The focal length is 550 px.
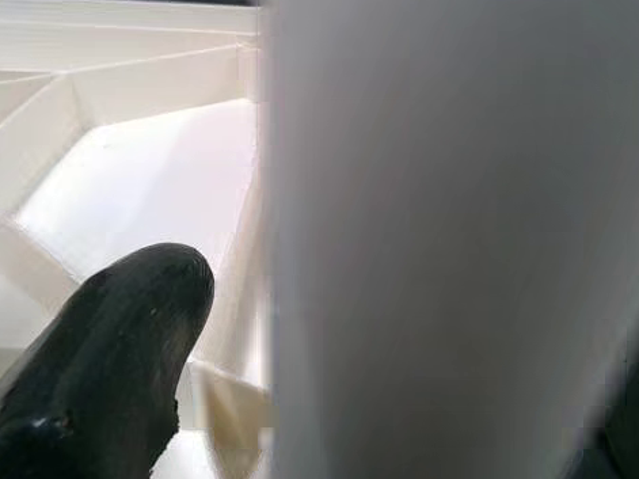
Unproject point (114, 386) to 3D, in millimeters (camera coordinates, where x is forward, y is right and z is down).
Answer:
(65, -24, 17)

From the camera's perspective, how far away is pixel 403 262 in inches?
1.59

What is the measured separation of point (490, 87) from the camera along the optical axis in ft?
0.11

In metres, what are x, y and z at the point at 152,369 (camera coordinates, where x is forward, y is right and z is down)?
(0.072, -0.022, 0.017)

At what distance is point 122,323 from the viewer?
0.227ft

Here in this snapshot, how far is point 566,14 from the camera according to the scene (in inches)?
1.23

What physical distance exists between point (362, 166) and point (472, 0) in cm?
1.3

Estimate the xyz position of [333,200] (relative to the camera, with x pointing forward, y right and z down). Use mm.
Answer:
(41, 1, -3)

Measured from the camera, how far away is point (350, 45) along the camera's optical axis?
0.04 m

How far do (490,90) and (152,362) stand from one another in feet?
0.18

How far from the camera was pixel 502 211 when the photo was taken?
0.121ft

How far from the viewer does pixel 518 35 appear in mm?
32

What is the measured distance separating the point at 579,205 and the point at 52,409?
5.5cm

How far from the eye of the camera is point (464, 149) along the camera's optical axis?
36mm

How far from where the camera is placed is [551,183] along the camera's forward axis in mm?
36
